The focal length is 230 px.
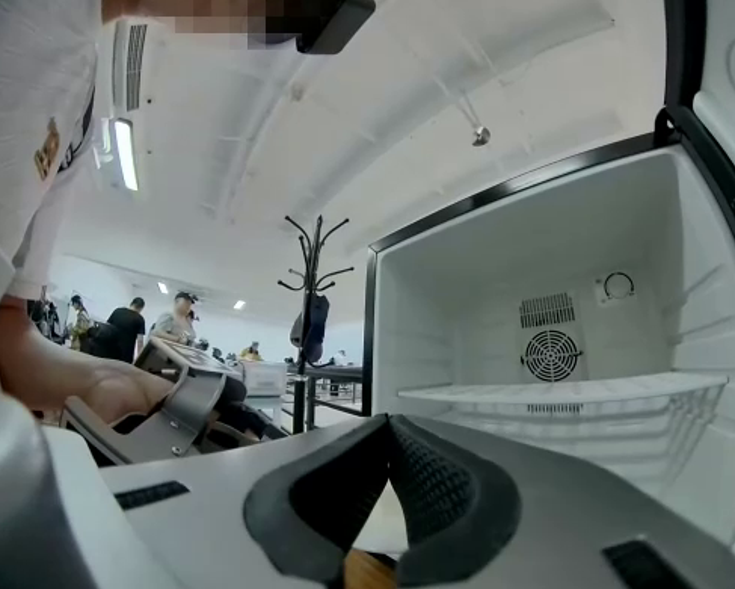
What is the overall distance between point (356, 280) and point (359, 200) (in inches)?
63.83

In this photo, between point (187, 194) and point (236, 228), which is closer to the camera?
point (187, 194)

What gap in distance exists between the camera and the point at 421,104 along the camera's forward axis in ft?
7.007

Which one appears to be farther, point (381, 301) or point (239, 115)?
point (239, 115)

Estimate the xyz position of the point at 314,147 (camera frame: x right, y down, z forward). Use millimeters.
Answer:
(-718, -1933, 2710)

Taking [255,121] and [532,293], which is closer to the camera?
[532,293]

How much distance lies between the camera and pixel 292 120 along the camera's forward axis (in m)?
2.347

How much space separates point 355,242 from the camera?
456.3cm

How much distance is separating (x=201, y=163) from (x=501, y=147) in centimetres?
417.4

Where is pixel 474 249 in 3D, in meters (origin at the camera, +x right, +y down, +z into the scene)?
(0.147, -0.063, 0.293)

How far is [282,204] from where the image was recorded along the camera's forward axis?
3.641 metres

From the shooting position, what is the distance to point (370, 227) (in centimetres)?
416.0

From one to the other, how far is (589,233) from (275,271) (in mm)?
5240

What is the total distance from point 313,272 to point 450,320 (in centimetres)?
84.6

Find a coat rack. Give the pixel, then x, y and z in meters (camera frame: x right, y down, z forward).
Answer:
(313, 307), at (-0.254, 0.059, 1.056)

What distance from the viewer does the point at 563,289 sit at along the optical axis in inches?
11.71

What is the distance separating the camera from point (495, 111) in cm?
201.4

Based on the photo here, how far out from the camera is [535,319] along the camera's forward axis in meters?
0.325
